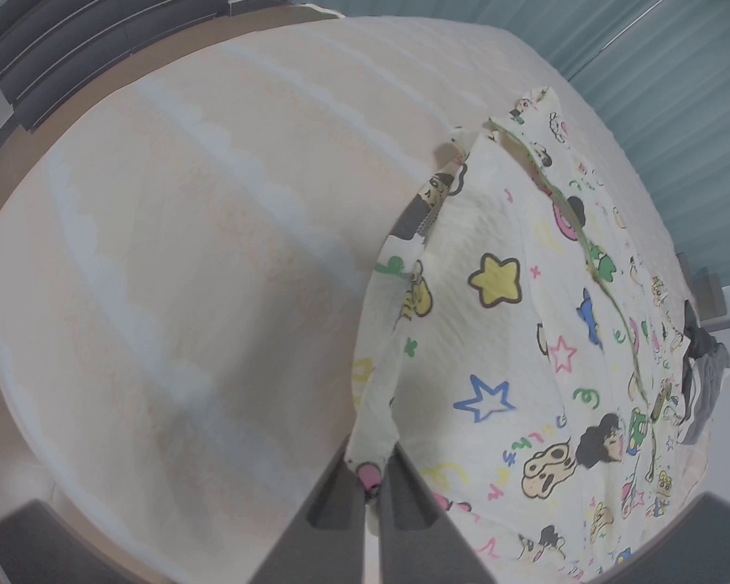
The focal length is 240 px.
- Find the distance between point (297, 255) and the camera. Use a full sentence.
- The z-distance from the camera to point (297, 255) is 9.8 centimeters.
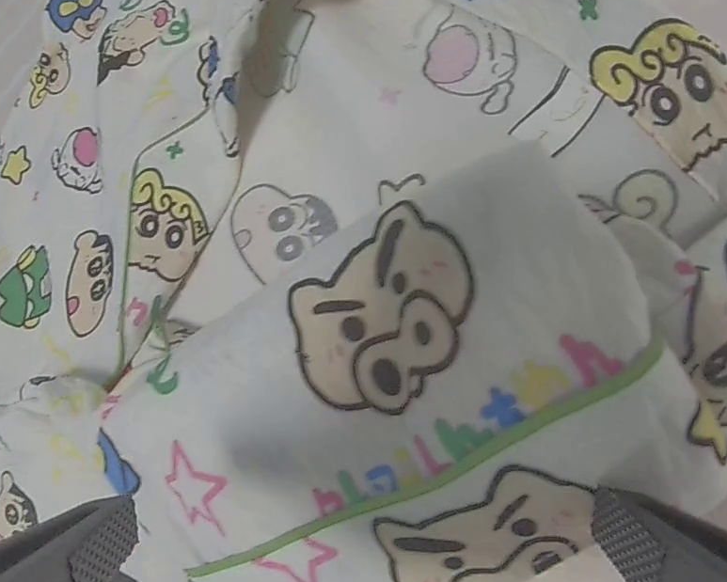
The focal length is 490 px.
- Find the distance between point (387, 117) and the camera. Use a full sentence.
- The z-distance from the camera to point (387, 117) is 15.1 centimeters.
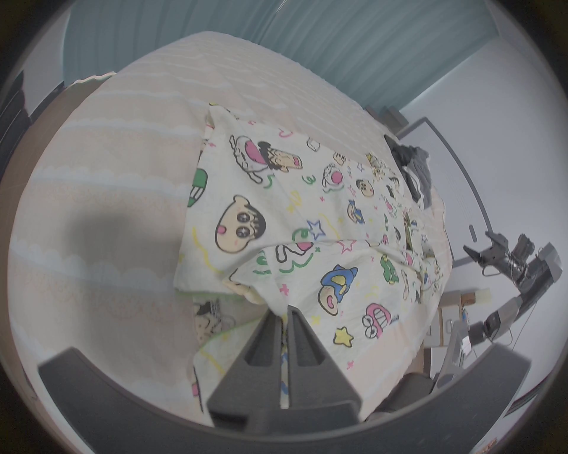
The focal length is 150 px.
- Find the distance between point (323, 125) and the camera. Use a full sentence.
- The z-distance from the camera to point (323, 125) is 32.1 centimeters.
